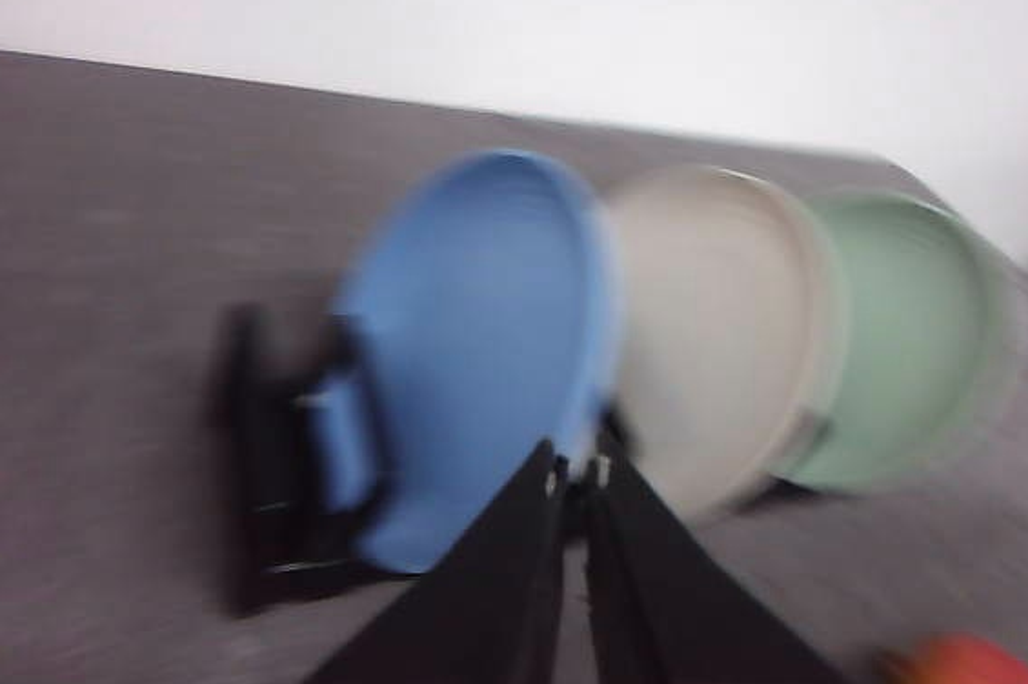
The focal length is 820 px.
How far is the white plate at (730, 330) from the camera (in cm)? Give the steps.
Physical size ≈ 17.9 cm
Edge pixels: (719, 170), (735, 498)
Size in pixels = sqrt((735 - 719)^2 + (498 - 170)^2) = 328 px
Depth = focal length * physical size / size in pixels = 820 * 17.9 / 328 = 44.7 cm
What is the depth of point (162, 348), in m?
0.47
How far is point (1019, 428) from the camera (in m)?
0.73
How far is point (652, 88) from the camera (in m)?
0.92
